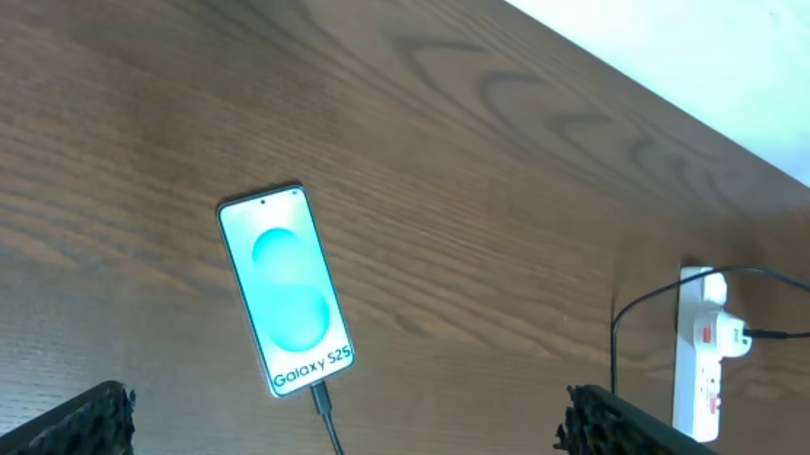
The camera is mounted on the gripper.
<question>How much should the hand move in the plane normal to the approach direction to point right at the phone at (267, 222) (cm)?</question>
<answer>5.9 left; 6.7 down</answer>
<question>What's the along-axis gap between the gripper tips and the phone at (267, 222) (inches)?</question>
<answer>9.8</answer>
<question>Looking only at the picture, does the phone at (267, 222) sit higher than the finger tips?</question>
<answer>yes</answer>
